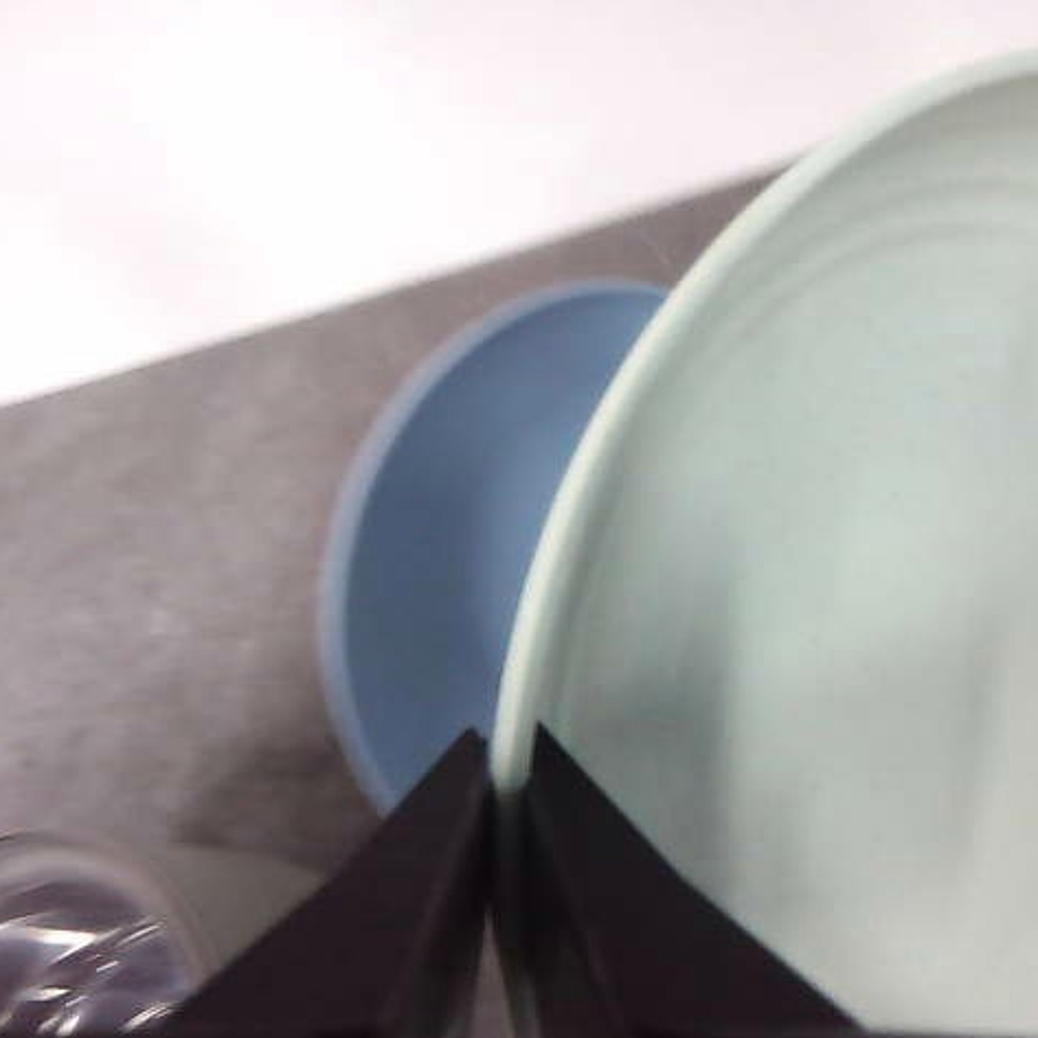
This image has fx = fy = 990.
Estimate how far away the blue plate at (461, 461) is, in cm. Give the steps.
Actual span ≈ 15.1 cm
Opposite edges: (354, 768), (543, 293)
Span in pixels = √((543 − 354)² + (768 − 293)²) = 511 px
Distance from the camera = focal length × actual span / span in pixels = 990 × 15.1 / 511 = 29.3 cm
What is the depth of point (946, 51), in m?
0.431
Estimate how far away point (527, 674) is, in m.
0.111
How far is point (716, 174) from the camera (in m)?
0.502
